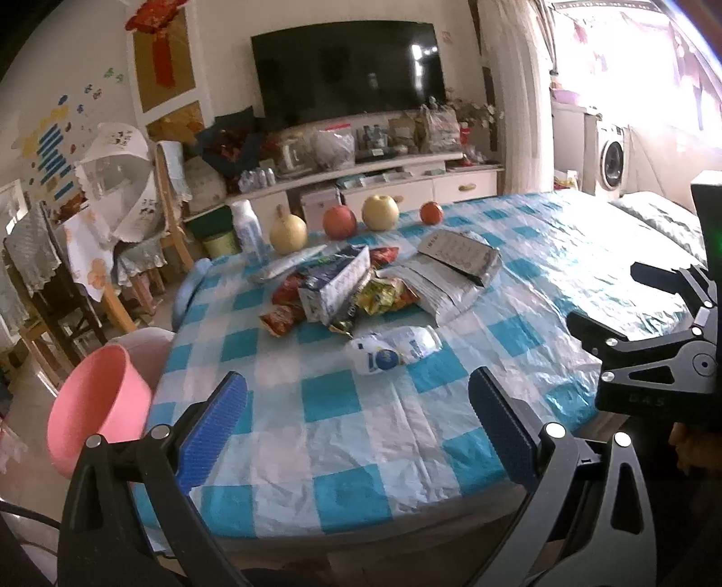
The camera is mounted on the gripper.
How much more distant than the point at <512, 219> is the point at <414, 206> in centimeters?
Answer:
Depth-wise, the point at <414, 206> exceeds the point at <512, 219> by 105.8 cm.
How much more distant than the point at <444, 476> is the point at <364, 56> in centimeters?
Answer:
Depth-wise, the point at <364, 56> exceeds the point at <444, 476> by 108.2 cm.
How much more distant than the point at <239, 320> is the point at <187, 167> in centimeters?
Answer:
Depth-wise, the point at <187, 167> exceeds the point at <239, 320> by 93.0 cm.
Compute the depth of the point at <478, 466> in camera coordinates. In centimeters, please.
Answer:
From the lens, the point at <478, 466> is about 17.6 cm away.
